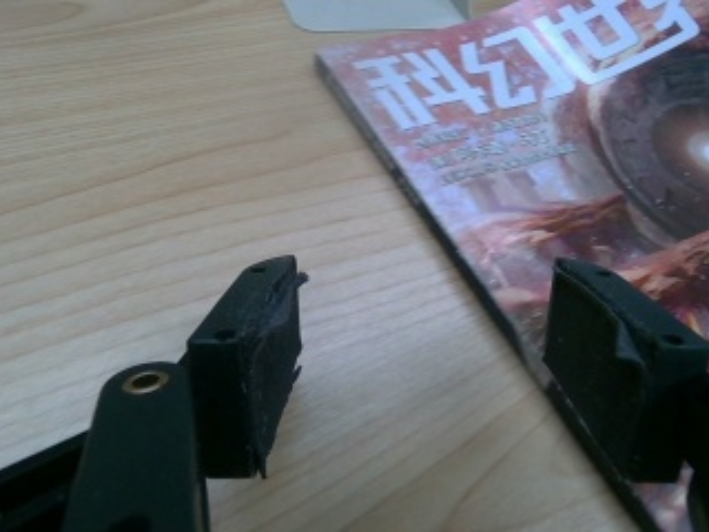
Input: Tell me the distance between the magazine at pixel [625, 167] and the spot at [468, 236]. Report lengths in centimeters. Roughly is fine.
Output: 7
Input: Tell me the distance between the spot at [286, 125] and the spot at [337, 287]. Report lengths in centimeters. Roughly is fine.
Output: 7
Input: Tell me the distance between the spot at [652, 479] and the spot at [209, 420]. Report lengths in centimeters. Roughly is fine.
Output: 7
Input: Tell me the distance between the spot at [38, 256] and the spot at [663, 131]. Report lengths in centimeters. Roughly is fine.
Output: 21
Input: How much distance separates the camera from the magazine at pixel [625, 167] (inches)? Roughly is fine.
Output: 6
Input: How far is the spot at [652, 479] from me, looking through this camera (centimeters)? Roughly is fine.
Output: 7
